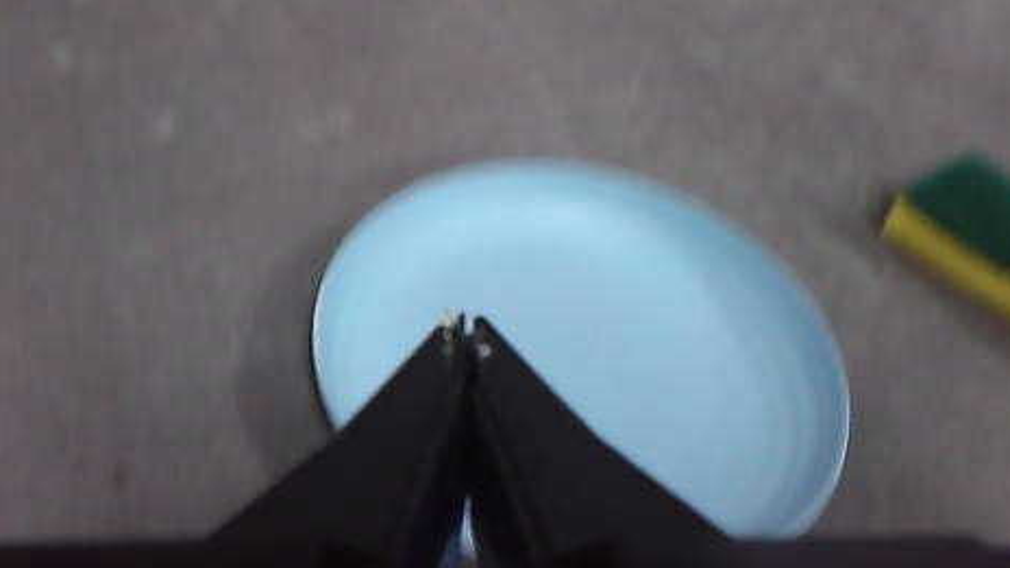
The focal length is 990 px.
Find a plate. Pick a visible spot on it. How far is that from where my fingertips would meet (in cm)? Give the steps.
Where the fingertips would meet: at (464, 351), depth ≈ 13.3 cm
Plate: at (649, 312), depth ≈ 42.3 cm
Forward = object depth - fingertip depth = 42.3 - 13.3 = 29.0 cm
Right of the fingertips ≈ 7.9 cm
Down from the fingertips ≈ 4.2 cm
Distance = sqrt(forward^2 + right^2 + down^2) = sqrt(29.0^2 + 7.9^2 + 4.2^2) = 30.3 cm
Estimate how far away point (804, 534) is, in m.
0.35
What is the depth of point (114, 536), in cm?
32.1
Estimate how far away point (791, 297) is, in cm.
42.3
